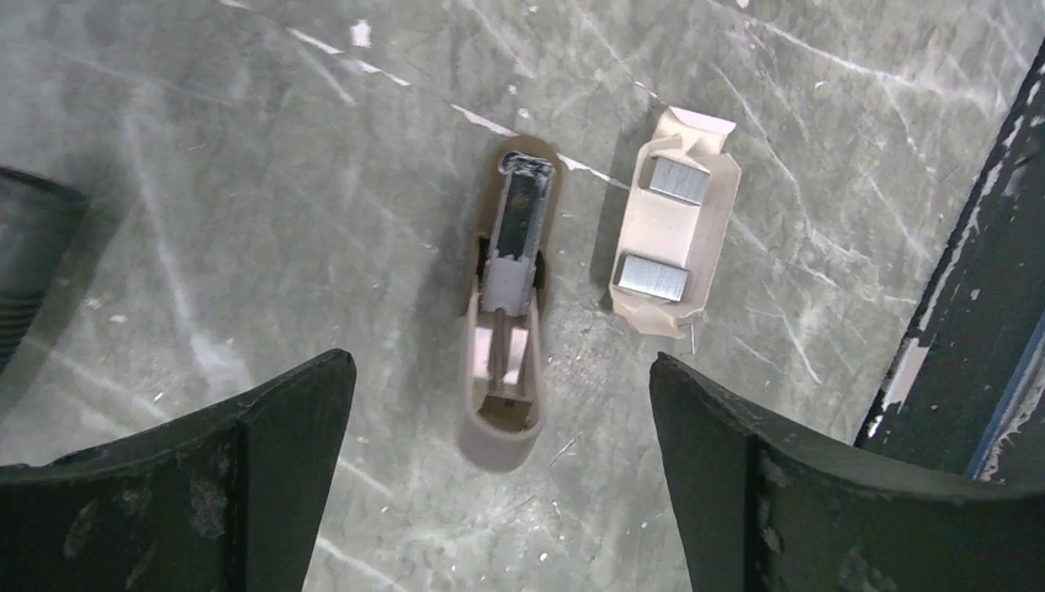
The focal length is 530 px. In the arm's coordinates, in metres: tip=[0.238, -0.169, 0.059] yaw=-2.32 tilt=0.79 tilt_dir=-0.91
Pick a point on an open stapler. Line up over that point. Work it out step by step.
Open stapler: at (505, 308)
Where the gripper would land: (497, 357)
Offset right in the image: about 0.005 m
Offset up in the image: about 0.010 m
Image right, in the arm's axes = (cos(yaw), sin(yaw)) = (cos(-2.32), sin(-2.32)) = (-0.681, -0.732)
Image up, in the arm's axes = (-sin(yaw), cos(yaw)) = (0.732, -0.681)
Move = offset right * image right + offset up * image up = 0.005 * (-0.681, -0.732) + 0.010 * (0.732, -0.681) = (0.004, -0.010) m
New position = tip + move = (0.238, -0.169) + (0.004, -0.010) = (0.242, -0.179) m
Length of the move = sqrt(0.004^2 + (-0.010)^2) = 0.011 m
Lined up before the move (within 0.02 m)? 0.011 < 0.02, so yes
